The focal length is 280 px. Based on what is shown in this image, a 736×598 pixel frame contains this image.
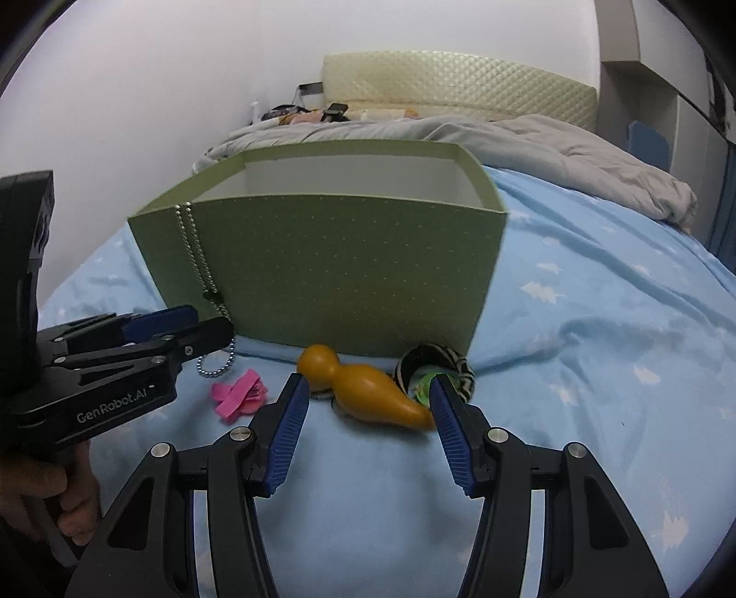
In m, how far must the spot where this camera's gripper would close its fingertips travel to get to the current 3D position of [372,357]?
0.05

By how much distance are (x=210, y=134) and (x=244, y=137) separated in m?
0.77

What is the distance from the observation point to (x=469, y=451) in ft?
0.23

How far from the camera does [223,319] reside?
154 mm

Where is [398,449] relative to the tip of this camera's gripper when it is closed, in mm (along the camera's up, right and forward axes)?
(-39, 16, 8)

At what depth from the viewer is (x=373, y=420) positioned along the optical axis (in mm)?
139

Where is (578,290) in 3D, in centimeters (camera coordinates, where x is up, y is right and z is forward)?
(1.8, 21.8, 22.9)

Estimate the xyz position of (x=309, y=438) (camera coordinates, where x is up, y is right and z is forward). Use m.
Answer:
(-0.072, -0.031, 0.142)

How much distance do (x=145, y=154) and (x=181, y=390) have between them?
1242 mm

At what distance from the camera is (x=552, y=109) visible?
109.4cm

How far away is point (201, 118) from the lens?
103.2 centimetres

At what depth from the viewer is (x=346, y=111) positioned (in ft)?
3.86

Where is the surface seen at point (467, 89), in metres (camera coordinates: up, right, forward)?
(1.274, 0.594, 1.205)

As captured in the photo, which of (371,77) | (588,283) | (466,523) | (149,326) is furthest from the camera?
(371,77)

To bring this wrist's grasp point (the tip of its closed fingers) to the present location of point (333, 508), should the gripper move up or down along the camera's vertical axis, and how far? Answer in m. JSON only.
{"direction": "down", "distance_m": 0.061}

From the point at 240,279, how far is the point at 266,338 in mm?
51

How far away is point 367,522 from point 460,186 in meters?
0.27

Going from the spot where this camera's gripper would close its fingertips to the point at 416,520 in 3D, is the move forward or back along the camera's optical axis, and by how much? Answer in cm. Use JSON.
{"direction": "back", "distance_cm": 2.4}

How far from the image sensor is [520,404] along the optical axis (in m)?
0.15

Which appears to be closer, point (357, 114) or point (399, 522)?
point (399, 522)

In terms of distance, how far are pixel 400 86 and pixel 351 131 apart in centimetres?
113.0

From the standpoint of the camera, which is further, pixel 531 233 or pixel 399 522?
pixel 531 233

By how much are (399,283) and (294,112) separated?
1884 mm

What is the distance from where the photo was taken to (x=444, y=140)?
570mm

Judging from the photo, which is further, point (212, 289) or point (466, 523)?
point (212, 289)

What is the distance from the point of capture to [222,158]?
66.2cm

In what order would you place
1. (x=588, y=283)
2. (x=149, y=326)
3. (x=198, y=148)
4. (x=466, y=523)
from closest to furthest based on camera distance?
(x=466, y=523) → (x=149, y=326) → (x=588, y=283) → (x=198, y=148)
